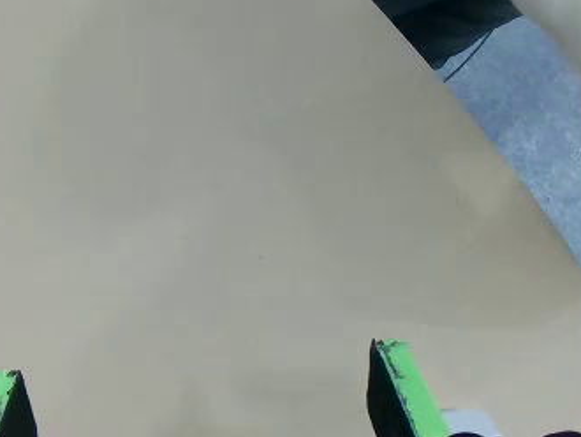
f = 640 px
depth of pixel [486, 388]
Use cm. Roughly 52 cm from the viewpoint.
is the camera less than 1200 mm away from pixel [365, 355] Yes.
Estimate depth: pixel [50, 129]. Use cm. It's about 48 cm away.
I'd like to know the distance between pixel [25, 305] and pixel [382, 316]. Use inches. About 11 in apart.
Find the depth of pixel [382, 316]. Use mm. 512 mm from the camera.
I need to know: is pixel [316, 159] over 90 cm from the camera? No.
